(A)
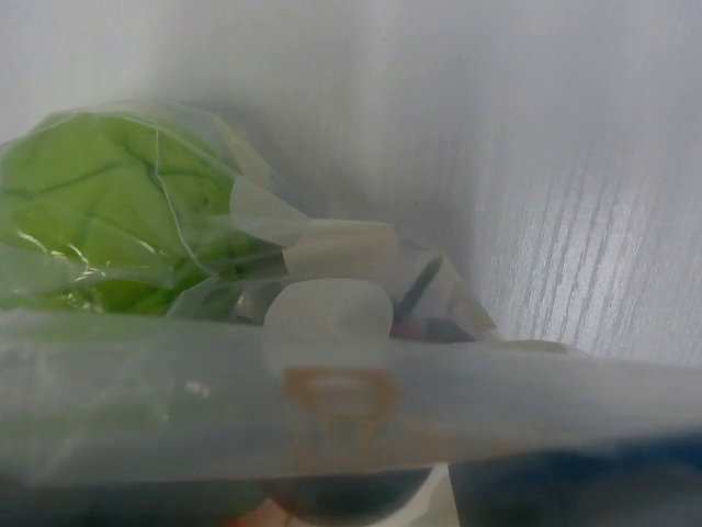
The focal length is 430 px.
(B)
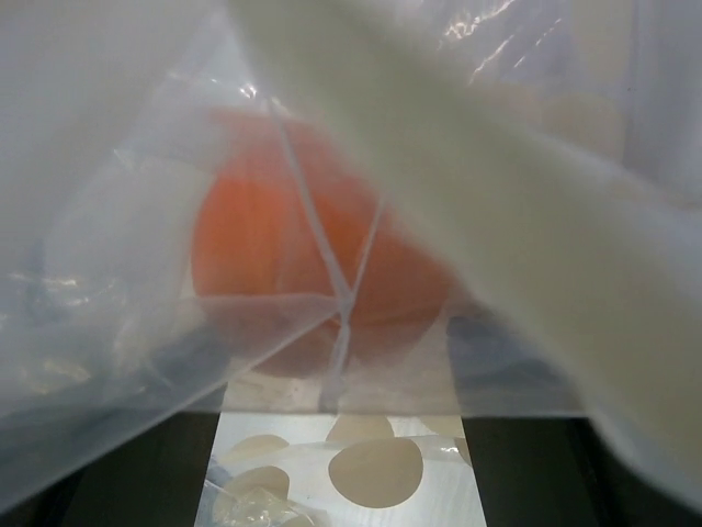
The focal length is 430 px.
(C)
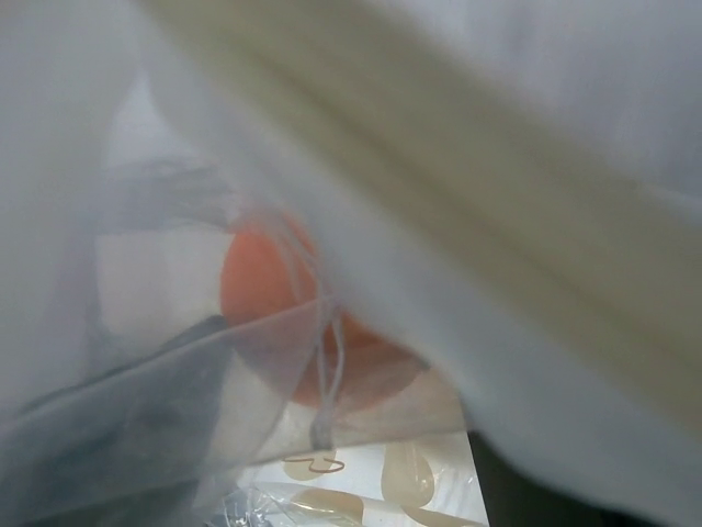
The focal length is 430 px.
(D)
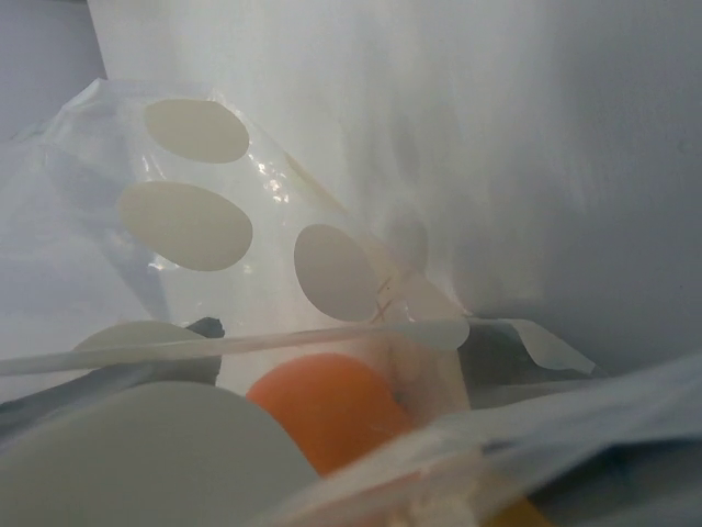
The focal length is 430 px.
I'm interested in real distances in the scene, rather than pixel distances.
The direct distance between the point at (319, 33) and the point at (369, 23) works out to 0.033 metres.
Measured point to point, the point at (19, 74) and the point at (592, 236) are 0.709 metres apart.
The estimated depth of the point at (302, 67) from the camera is 0.197 metres.
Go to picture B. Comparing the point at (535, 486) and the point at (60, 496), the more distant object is the point at (535, 486).
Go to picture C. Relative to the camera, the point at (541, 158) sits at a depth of 0.126 metres.
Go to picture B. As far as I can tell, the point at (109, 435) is 0.073 metres from the camera.
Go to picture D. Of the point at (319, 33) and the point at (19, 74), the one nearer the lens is the point at (319, 33).
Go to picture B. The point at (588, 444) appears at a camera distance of 0.066 metres.
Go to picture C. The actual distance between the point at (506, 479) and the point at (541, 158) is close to 0.088 metres.
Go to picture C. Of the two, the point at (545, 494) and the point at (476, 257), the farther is the point at (476, 257).
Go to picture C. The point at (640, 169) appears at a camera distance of 0.112 metres.
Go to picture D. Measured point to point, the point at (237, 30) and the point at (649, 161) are 0.225 metres apart.
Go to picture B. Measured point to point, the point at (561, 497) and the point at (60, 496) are 0.080 metres apart.
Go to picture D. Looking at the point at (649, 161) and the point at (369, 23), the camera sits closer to the point at (649, 161).
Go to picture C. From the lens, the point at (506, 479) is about 0.098 metres away.
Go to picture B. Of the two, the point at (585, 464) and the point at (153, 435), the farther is the point at (153, 435).
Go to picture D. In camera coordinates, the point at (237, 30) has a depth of 0.241 metres.
